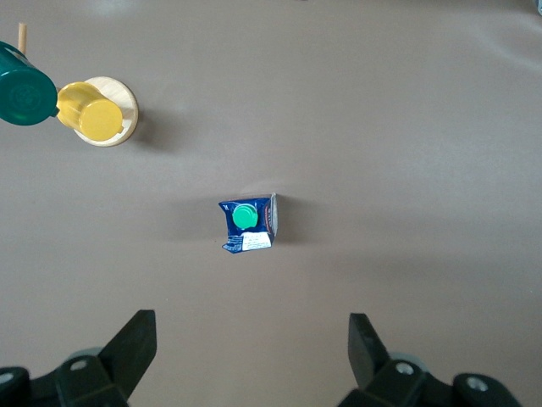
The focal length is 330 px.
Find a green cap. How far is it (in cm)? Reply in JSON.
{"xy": [246, 214], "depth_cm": 44.0}
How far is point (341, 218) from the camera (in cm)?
63.8
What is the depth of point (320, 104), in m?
0.623
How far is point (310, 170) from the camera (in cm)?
63.3
